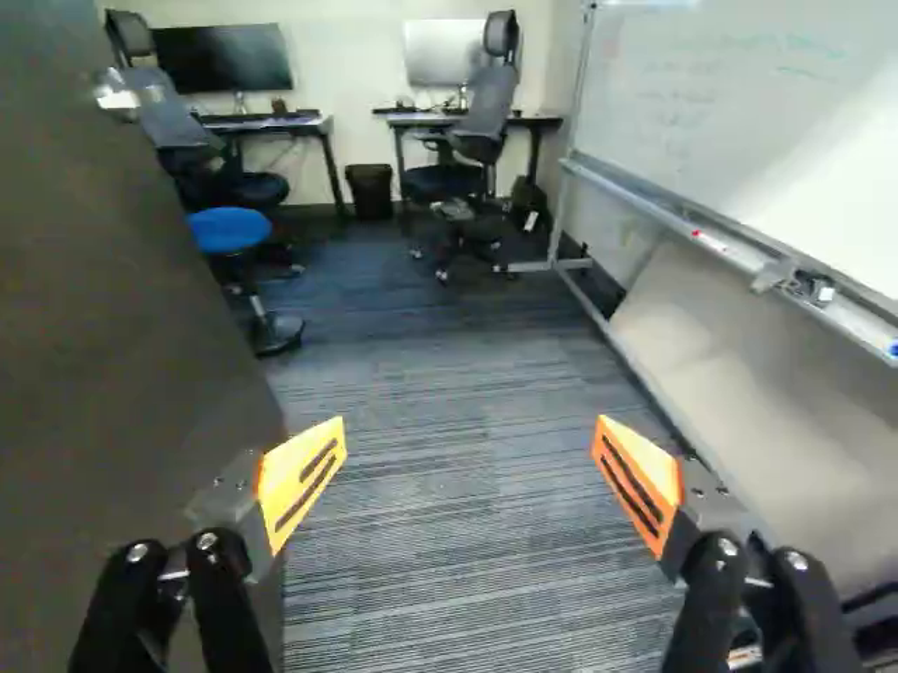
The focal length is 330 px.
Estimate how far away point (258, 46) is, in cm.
207.5
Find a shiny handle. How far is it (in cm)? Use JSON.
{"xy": [115, 96], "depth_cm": 52.9}
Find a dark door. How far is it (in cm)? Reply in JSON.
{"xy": [121, 352], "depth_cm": 44.2}
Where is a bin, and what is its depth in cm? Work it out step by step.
Pixel: (372, 189)
Edges: (351, 192), (390, 192)
Apparent size = 390 - 351 = 39 px
Real size: about 31.4 cm
Depth = focal length * real size / apparent size = 330 * 31.4 / 39 = 265.7 cm
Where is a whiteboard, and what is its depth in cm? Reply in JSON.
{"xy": [759, 126], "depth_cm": 75.1}
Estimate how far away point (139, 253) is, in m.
0.536
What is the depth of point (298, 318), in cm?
160.1
